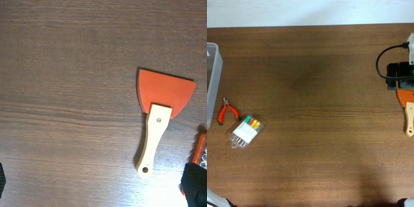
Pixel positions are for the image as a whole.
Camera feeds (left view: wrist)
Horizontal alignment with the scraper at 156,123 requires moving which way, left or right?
right
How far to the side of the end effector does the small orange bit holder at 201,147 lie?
18.7cm right
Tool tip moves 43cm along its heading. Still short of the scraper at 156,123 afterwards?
no
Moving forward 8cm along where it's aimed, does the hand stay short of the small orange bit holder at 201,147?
yes
